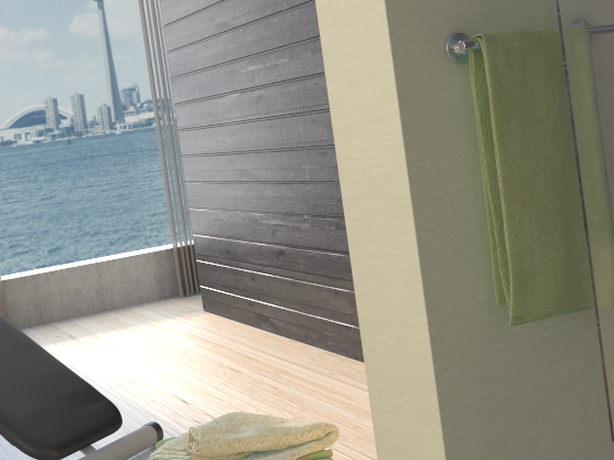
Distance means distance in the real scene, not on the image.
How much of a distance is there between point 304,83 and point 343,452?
141 cm

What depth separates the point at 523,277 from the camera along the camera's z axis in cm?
146

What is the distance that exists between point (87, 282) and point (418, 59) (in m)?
3.86

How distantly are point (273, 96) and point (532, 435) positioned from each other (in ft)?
7.71

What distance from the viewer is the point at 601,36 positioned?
1.10m

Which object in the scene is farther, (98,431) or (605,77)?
(98,431)

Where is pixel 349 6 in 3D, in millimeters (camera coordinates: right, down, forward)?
(66, -343, 1490)

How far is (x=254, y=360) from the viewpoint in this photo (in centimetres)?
369

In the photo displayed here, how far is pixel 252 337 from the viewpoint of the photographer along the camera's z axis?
408 centimetres

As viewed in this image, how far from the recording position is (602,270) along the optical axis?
46.2 inches

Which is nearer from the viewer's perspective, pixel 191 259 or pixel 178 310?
pixel 178 310

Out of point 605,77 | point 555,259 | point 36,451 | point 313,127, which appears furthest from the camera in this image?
point 313,127

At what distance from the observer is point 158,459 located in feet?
7.50

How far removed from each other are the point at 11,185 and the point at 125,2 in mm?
7704

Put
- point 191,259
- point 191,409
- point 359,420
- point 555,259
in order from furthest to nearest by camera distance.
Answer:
point 191,259, point 191,409, point 359,420, point 555,259

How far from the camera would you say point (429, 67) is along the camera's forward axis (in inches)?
57.0

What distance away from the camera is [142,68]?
3362cm

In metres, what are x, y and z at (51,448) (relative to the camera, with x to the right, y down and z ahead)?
(-0.66, 0.56, 2.53)

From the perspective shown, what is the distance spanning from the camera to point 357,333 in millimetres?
3469

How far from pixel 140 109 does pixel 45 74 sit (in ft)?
12.0

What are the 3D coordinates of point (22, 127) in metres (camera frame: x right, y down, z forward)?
(-10.13, -3.63, 34.00)

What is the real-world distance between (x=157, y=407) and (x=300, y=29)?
1.39 m

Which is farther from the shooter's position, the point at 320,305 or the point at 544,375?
the point at 320,305
